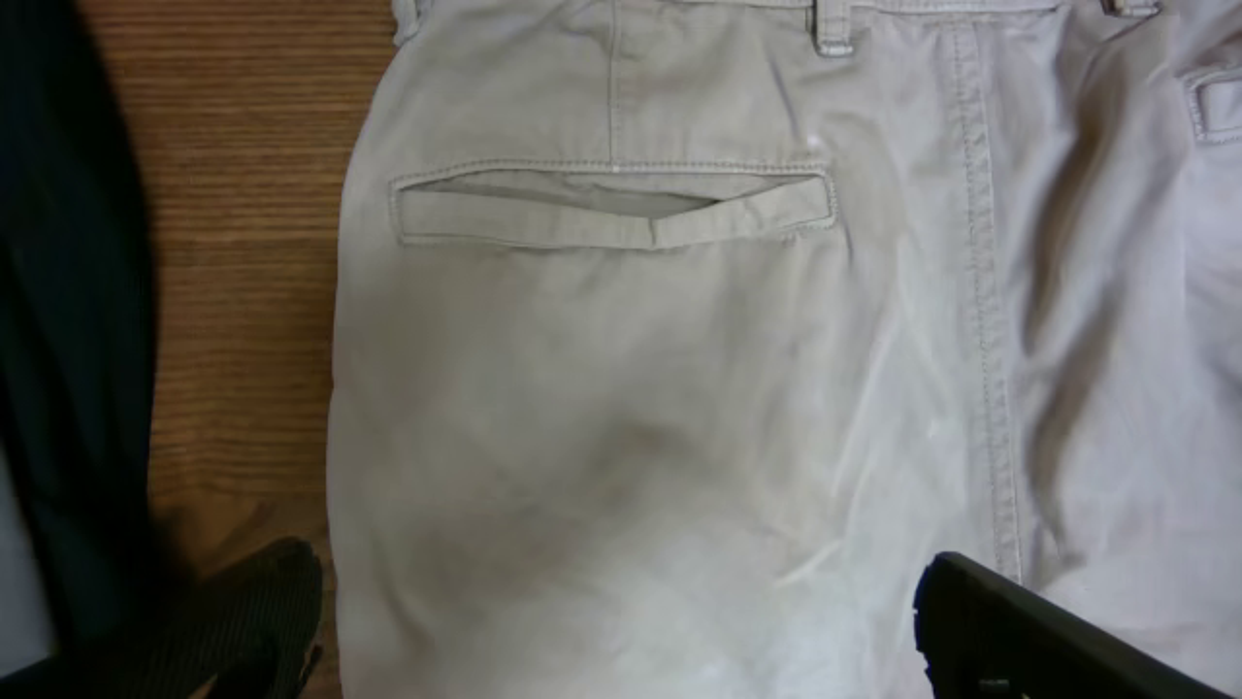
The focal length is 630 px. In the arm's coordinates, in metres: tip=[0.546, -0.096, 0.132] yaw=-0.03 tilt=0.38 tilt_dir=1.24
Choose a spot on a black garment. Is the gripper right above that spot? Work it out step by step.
Black garment: pixel (74, 253)
Going straight down, the gripper lands at: (577, 409)
Error right in the image ≈ -0.150 m
Error up in the image ≈ 0.053 m
Image right, in the arm's axes = (cos(yaw), sin(yaw)) = (cos(-0.03), sin(-0.03)) = (1.000, -0.030)
Image up, in the arm's axes = (-sin(yaw), cos(yaw)) = (0.030, 1.000)
Move = error right × image right + error up × image up = -0.150 × (1.000, -0.030) + 0.053 × (0.030, 1.000) = (-0.148, 0.057) m
New position = tip + move = (0.546, -0.096) + (-0.148, 0.057) = (0.398, -0.039) m
Length of the move = √((-0.148)² + 0.057²) = 0.159 m
Lined up (within 0.02 m)? 0.159 ≥ 0.02, so no
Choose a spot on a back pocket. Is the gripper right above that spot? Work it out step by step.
Back pocket: pixel (571, 204)
Going straight down, the gripper lands at: (577, 409)
Error right in the image ≈ -0.002 m
Error up in the image ≈ 0.073 m
Image right, in the arm's axes = (cos(yaw), sin(yaw)) = (cos(-0.03), sin(-0.03)) = (1.000, -0.030)
Image up, in the arm's axes = (-sin(yaw), cos(yaw)) = (0.030, 1.000)
Move = error right × image right + error up × image up = -0.002 × (1.000, -0.030) + 0.073 × (0.030, 1.000) = (0.000, 0.073) m
New position = tip + move = (0.546, -0.096) + (0.000, 0.073) = (0.546, -0.023) m
Length of the move = √(0.000² + 0.073²) = 0.073 m
Lined up (within 0.02 m)? 0.073 ≥ 0.02, so no
